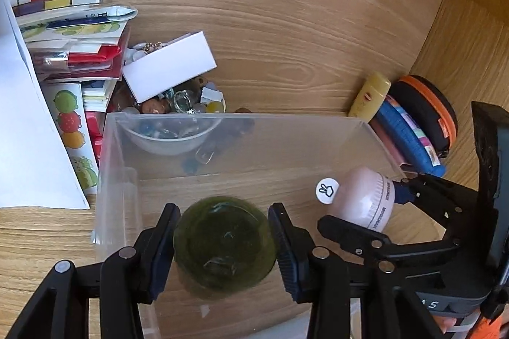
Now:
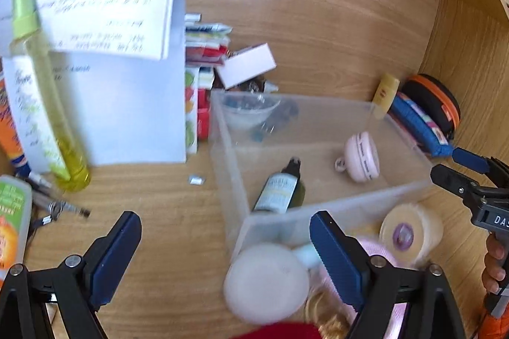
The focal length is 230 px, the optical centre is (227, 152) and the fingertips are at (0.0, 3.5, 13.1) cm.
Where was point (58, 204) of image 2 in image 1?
out of view
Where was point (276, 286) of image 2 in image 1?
out of view
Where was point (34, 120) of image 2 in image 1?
out of view
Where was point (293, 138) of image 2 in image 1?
[241, 166]
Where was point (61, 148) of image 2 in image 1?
out of view
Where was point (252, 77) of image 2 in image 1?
[178, 83]
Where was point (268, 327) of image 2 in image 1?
out of view
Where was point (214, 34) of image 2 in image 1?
[107, 25]
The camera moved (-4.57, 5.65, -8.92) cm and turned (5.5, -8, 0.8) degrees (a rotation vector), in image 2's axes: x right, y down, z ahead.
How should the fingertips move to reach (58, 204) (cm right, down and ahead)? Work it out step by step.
In image 1: out of view, so can't triangulate
Estimated depth: about 19.2 cm
Right of the camera: about -17.9 cm
Down from the camera: about 5.6 cm
From the fingertips = (right, down, depth) - fingertips = (-17.9, 5.6, 19.2) - (0.0, 3.5, 13.1) = (-17.9, 2.1, 6.1) cm
Is that point where the fingertips would close? no
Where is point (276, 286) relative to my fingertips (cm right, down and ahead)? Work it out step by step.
In image 1: out of view, so can't triangulate
Estimated depth: about 14.5 cm
Right of the camera: about 3.6 cm
Down from the camera: about 9.8 cm
From the fingertips = (right, down, depth) - fingertips = (3.6, 9.8, 14.5) - (0.0, 3.5, 13.1) = (3.6, 6.3, 1.4) cm
Is that point where the fingertips would close? no
